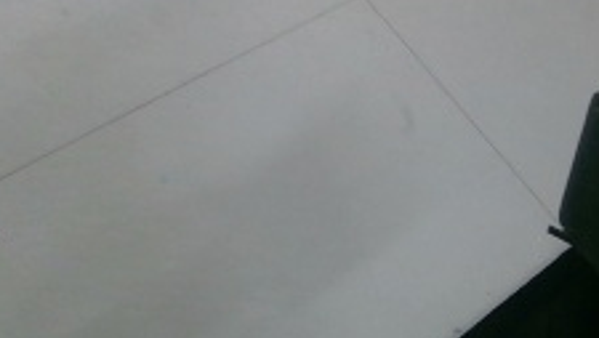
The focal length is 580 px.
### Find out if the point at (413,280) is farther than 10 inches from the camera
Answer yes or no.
No.

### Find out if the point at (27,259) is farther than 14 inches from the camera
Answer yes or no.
No.

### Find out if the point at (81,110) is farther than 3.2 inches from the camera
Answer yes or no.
Yes.

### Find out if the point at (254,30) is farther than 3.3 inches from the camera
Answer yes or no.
Yes.

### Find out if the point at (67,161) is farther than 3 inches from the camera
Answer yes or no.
Yes.

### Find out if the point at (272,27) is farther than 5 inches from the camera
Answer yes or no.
Yes.

